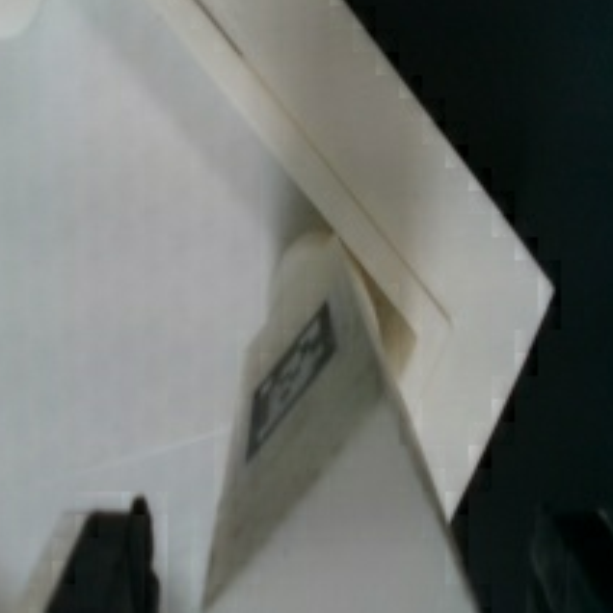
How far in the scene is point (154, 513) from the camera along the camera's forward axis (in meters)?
0.158

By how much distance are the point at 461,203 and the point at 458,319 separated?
0.018 metres

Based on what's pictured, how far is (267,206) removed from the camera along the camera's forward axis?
14.3 centimetres

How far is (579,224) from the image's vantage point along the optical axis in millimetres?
149

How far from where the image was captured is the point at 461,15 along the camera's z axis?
139 mm

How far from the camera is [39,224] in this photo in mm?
142

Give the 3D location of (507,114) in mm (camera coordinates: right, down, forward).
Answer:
(63, -34, 143)

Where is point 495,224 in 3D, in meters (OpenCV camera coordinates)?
(0.050, -0.012, 0.121)

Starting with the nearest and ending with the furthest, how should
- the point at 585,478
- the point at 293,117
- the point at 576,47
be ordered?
the point at 293,117, the point at 576,47, the point at 585,478

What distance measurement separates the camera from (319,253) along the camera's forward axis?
12.8 centimetres

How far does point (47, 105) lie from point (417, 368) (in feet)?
0.382

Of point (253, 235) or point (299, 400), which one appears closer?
point (299, 400)

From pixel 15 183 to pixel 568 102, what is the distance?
6.75 inches

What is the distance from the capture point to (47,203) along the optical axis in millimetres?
141

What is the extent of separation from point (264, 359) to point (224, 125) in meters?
0.052

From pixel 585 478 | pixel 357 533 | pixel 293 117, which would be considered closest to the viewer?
pixel 357 533

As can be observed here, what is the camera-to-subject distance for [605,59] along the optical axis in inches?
5.58

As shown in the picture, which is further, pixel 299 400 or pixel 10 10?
pixel 10 10

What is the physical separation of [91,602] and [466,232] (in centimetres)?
9.8

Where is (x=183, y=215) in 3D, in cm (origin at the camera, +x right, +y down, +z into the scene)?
(-3.8, -1.6, 14.3)

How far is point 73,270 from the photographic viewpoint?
14.4 cm

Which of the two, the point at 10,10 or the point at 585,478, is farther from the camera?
the point at 585,478

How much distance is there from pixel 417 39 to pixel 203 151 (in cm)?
6.8
